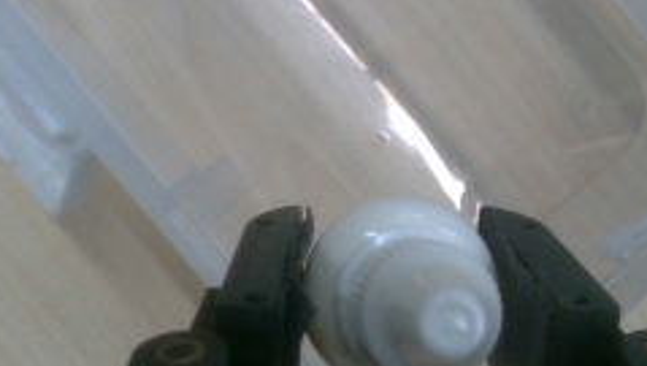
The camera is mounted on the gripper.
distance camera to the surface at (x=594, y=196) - 26 cm.
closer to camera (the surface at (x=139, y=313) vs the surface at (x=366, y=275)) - The surface at (x=366, y=275).
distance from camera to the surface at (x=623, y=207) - 26 cm.
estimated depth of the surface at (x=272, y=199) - 25 cm.
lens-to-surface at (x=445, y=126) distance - 26 cm.
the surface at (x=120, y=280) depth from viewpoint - 25 cm.
